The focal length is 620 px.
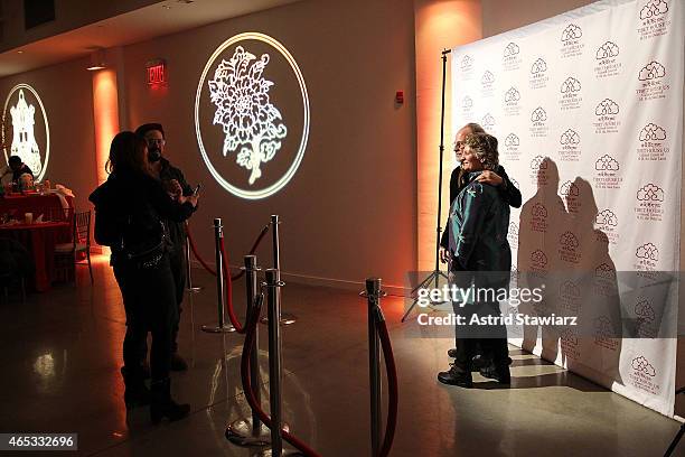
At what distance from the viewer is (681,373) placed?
3.34 meters

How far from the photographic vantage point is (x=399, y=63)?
5.80 metres

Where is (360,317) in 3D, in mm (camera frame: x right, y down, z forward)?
(161, 776, 5371)

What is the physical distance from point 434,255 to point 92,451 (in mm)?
3334

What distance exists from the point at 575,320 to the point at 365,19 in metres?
3.62

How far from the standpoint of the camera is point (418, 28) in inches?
214

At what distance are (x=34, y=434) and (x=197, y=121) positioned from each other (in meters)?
5.21

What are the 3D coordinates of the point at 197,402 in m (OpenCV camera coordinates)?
(-0.84, 1.01, 3.57)

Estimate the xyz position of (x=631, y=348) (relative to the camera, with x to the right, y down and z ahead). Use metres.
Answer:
(1.58, 0.66, 3.37)

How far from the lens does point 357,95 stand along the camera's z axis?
6164 mm

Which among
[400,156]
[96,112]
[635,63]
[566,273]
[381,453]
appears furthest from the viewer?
[96,112]

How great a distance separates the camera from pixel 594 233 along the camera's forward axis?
357cm

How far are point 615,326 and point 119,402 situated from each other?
2.89 m

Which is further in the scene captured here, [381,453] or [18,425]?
[18,425]

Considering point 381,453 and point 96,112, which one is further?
point 96,112

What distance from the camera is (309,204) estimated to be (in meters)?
6.75

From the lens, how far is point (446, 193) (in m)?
5.35

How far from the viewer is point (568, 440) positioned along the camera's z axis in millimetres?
2996

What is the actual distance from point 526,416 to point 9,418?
285 cm

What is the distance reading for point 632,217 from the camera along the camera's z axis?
329 cm

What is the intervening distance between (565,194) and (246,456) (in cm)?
240

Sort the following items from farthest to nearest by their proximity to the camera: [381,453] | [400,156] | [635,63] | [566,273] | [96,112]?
[96,112] → [400,156] → [566,273] → [635,63] → [381,453]

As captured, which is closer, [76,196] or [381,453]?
[381,453]
